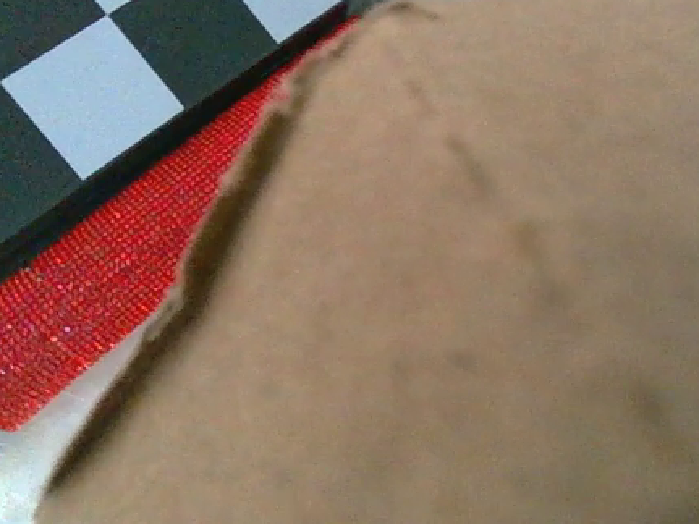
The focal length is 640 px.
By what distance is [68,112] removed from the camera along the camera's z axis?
20.6 centimetres

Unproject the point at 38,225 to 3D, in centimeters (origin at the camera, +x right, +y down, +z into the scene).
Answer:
(-9.7, -1.1, 20.3)

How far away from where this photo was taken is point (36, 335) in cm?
19.9

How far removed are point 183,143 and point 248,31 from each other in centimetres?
4.5

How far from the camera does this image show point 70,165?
0.671 ft

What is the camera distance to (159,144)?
215 millimetres

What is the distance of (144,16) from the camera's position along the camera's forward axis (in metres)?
0.213

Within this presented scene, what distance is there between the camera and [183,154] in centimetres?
21.7

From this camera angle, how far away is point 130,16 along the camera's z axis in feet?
0.695

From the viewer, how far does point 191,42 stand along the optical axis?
21.5cm

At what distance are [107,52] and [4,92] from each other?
0.110 feet

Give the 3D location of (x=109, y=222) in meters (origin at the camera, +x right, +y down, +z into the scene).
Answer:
(-0.077, -0.013, 0.208)

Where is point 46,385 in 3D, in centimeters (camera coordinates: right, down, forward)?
(-9.4, 3.8, 20.5)

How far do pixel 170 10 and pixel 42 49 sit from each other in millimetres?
42

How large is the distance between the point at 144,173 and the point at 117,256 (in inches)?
1.21

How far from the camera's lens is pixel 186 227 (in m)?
0.211
